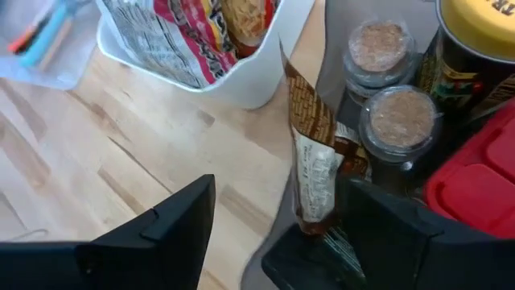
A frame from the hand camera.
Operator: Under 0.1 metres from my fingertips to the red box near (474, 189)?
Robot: yes
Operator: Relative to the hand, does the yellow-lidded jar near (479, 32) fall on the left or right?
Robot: right
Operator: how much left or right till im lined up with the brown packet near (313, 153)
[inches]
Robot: right by 0.6
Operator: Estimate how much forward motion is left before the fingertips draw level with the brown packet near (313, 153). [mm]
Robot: 14
